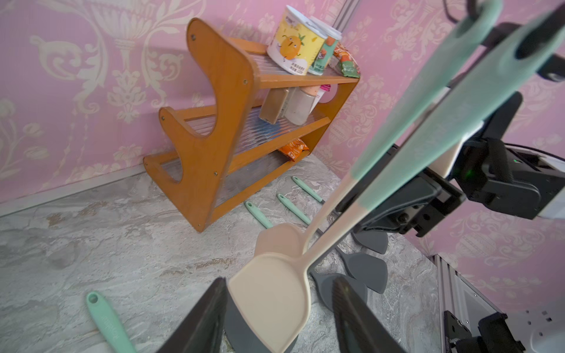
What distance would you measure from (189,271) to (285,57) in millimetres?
358

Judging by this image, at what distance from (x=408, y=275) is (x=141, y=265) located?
65.5cm

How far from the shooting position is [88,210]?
1.069 ft

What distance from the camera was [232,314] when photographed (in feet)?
1.03

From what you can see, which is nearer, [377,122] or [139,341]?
[139,341]

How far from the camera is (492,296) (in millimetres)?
655

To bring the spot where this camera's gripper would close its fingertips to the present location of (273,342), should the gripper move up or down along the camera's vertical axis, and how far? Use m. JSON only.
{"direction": "down", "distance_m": 0.124}

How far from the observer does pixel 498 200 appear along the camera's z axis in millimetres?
229

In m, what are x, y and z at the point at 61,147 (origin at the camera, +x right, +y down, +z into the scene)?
(-0.341, -0.037, 0.307)

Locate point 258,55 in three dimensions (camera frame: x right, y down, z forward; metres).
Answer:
(-0.034, -0.171, 0.305)

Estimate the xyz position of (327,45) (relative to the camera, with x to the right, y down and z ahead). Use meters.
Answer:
(0.081, -0.208, 0.343)

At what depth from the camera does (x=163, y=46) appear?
0.32 metres

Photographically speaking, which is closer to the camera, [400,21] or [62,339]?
[62,339]

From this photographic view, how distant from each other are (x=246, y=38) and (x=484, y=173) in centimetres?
46.0

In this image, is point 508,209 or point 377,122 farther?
point 377,122

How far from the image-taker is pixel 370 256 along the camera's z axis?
511 mm

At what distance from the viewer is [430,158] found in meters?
0.11

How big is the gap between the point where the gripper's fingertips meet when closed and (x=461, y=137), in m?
0.12

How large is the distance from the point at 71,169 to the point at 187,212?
0.20m

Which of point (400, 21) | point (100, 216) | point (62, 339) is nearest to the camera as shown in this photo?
point (62, 339)

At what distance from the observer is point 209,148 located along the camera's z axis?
277mm

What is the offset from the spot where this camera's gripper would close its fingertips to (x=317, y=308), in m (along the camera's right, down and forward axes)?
(0.073, 0.198, 0.294)

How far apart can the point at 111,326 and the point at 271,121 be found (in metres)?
0.41

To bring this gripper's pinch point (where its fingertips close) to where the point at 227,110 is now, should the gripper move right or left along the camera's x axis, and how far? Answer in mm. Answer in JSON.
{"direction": "left", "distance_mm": 63}

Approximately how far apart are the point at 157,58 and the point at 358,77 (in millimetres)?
490

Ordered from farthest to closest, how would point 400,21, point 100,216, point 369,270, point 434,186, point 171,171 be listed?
point 400,21 > point 369,270 > point 171,171 > point 100,216 > point 434,186

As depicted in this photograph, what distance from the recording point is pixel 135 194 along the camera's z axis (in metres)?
0.38
